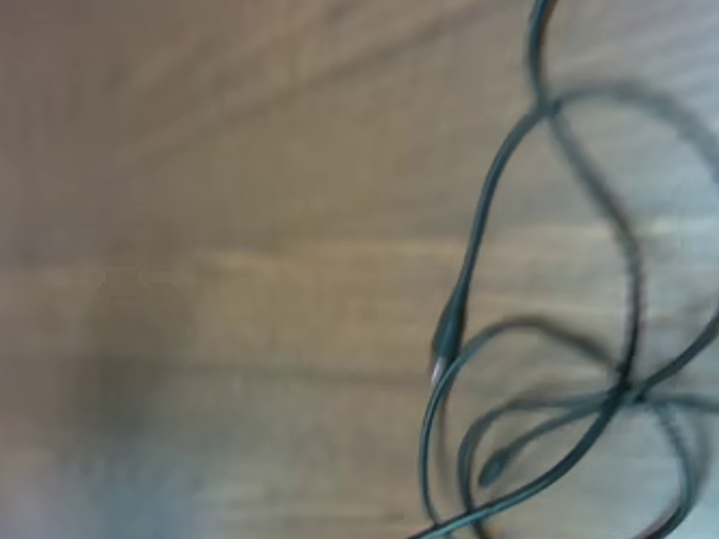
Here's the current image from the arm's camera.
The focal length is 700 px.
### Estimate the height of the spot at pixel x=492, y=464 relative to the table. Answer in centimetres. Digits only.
0.0

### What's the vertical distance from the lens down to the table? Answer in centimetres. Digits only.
30.7

